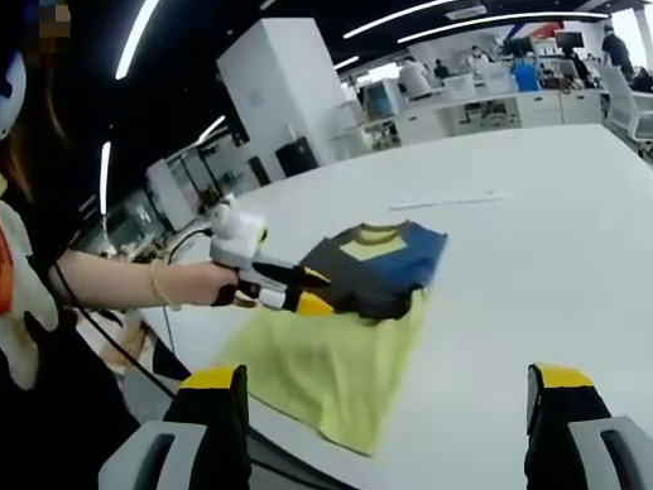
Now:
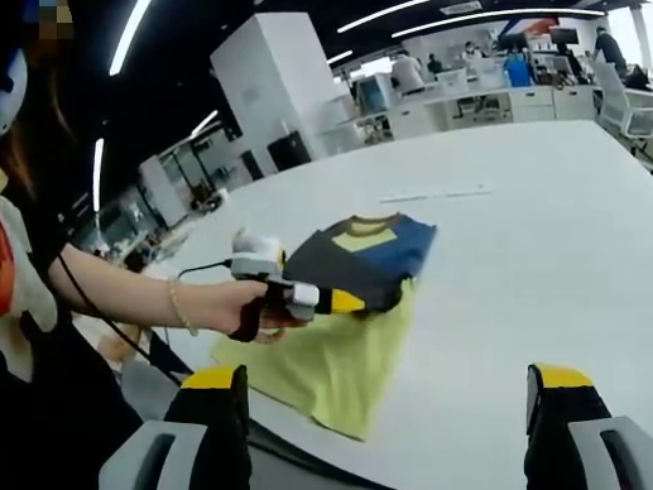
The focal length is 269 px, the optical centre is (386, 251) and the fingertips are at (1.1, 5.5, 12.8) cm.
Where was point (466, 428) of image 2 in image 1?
[475, 442]
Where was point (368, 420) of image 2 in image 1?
[377, 435]
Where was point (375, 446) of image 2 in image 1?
[383, 460]
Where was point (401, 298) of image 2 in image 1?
[410, 308]
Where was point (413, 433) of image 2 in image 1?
[423, 448]
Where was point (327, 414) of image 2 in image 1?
[335, 429]
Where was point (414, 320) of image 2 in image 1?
[424, 330]
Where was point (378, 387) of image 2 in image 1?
[386, 399]
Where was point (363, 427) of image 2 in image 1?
[371, 442]
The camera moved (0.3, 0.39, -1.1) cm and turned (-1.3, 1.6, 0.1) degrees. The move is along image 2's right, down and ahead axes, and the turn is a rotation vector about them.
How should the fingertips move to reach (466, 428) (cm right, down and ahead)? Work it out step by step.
Same point in image 1: (475, 442)
Lens distortion: too large to triangulate
Depth: about 21.9 cm
Right of the camera: about 8.1 cm
Down from the camera: about 17.9 cm
From the fingertips = (right, down, depth) - fingertips = (8.1, 17.9, 21.9) - (1.1, 5.5, 12.8) = (7.0, 12.4, 9.1) cm
Would closing now pinch that exact spot? no
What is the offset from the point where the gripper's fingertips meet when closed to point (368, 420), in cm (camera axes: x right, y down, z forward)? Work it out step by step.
Same point in image 1: (377, 435)
Lens distortion: too large to triangulate
Depth: about 25.9 cm
Right of the camera: about -2.0 cm
Down from the camera: about 19.1 cm
From the fingertips = (right, down, depth) - fingertips = (-2.0, 19.1, 25.9) - (1.1, 5.5, 12.8) = (-3.1, 13.6, 13.1) cm
Would closing now pinch that exact spot? no
